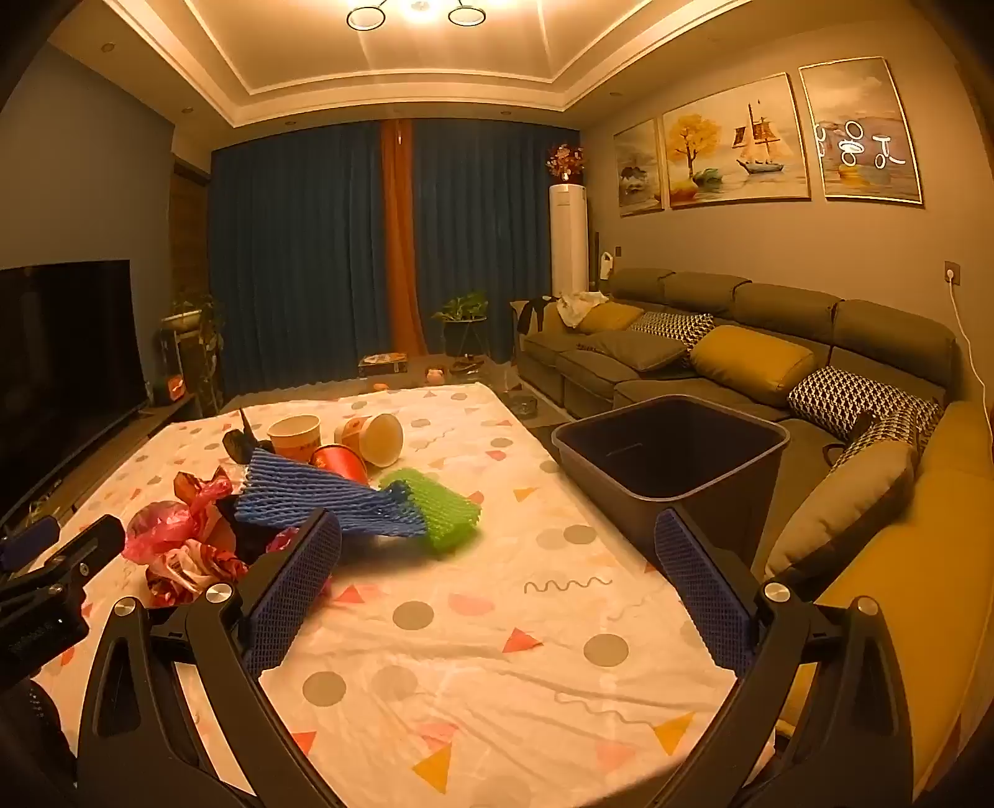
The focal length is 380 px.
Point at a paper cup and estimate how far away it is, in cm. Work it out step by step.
Pixel: (374, 439)
Opposite edges: (369, 416), (369, 463)
Size in the image = 463 − 416 = 47 px
True size ≈ 6.1 cm
Depth = focal length × true size ÷ size in the image = 380 × 6.1 ÷ 47 = 49.3 cm
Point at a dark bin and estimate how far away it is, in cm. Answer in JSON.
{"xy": [650, 455], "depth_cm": 53.1}
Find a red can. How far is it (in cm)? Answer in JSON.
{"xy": [336, 459], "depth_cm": 37.6}
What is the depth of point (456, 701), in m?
0.188
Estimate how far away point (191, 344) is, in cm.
185.6
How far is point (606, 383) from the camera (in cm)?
175.3
